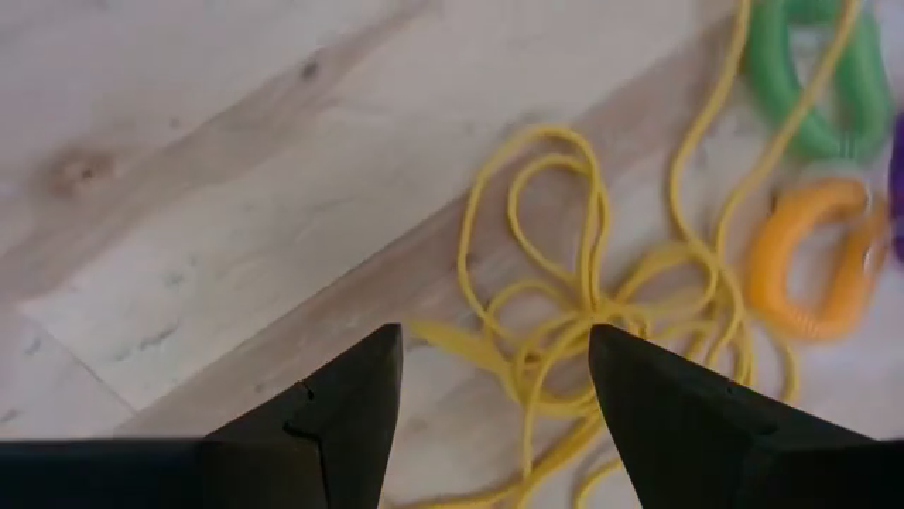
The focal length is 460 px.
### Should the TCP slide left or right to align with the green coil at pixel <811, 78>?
right

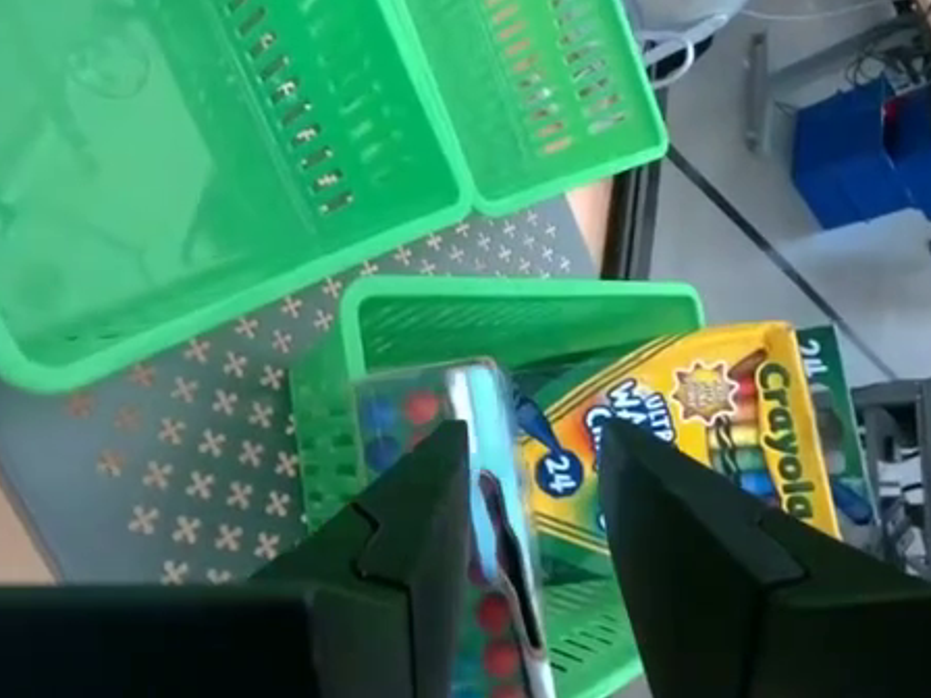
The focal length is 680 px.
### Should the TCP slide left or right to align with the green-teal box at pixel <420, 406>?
left

